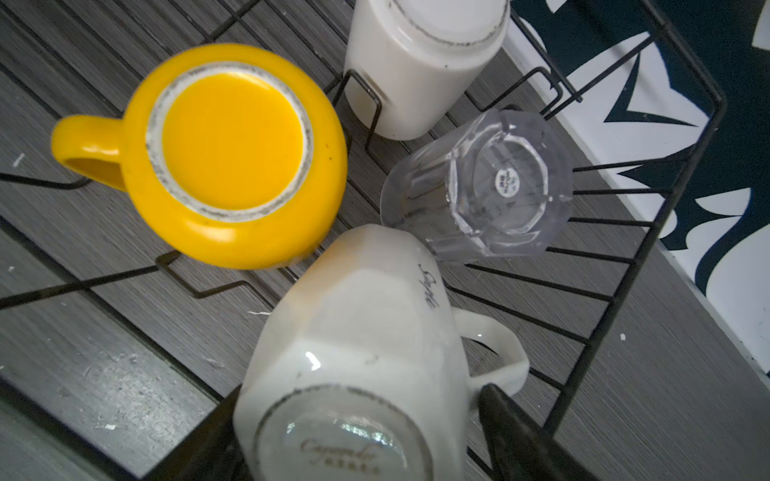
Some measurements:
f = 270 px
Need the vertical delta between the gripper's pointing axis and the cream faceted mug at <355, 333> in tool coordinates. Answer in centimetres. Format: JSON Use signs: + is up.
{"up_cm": 3.9}

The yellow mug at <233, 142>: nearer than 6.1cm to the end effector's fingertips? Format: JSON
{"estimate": false}

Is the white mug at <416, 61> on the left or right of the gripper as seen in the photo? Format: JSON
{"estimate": "right"}

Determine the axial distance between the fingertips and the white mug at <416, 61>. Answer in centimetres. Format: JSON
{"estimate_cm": 9.1}

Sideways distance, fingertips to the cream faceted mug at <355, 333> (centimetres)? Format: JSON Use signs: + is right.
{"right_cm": -0.4}

